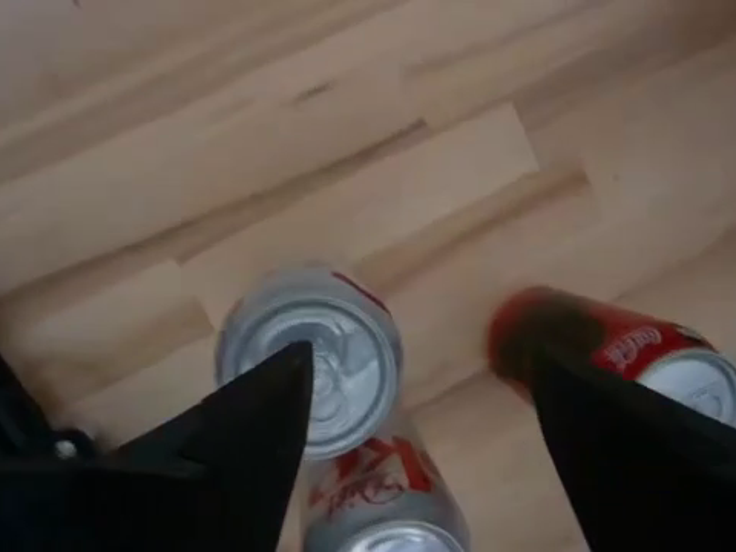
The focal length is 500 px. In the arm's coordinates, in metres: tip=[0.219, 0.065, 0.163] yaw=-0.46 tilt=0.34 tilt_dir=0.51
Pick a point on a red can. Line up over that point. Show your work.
Red can: pixel (623, 353)
Going straight down, the gripper lands at: (380, 327)
Gap right in the picture ≈ 0.096 m
Gap up in the picture ≈ -0.015 m
Picture right, in the arm's axes = (cos(yaw), sin(yaw)) = (cos(-0.46), sin(-0.46)) = (0.896, -0.444)
Picture up, in the arm's axes = (-sin(yaw), cos(yaw)) = (0.444, 0.896)
Move = gap right * picture right + gap up * picture up = 0.096 * (0.896, -0.444) + (-0.015) * (0.444, 0.896) = (0.079, -0.056) m
Goal = tip + move = (0.219, 0.065) + (0.079, -0.056) = (0.298, 0.009) m
Length of the move = sqrt(0.079^2 + (-0.056)^2) = 0.097 m
Lined up before the move (within 0.02 m)? 0.097 >= 0.02, so no
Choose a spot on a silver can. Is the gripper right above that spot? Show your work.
Silver can: pixel (356, 362)
Going straight down, the gripper lands at: (380, 327)
Gap right in the picture ≈ -0.008 m
Gap up in the picture ≈ -0.011 m
Picture right, in the arm's axes = (cos(yaw), sin(yaw)) = (cos(-0.46), sin(-0.46)) = (0.896, -0.444)
Picture up, in the arm's axes = (-sin(yaw), cos(yaw)) = (0.444, 0.896)
Move = gap right * picture right + gap up * picture up = -0.008 * (0.896, -0.444) + (-0.011) * (0.444, 0.896) = (-0.012, -0.006) m
Goal = tip + move = (0.219, 0.065) + (-0.012, -0.006) = (0.207, 0.059) m
Length of the move = sqrt((-0.012)^2 + (-0.006)^2) = 0.013 m
Lined up (within 0.02 m)? 0.013 < 0.02, so yes
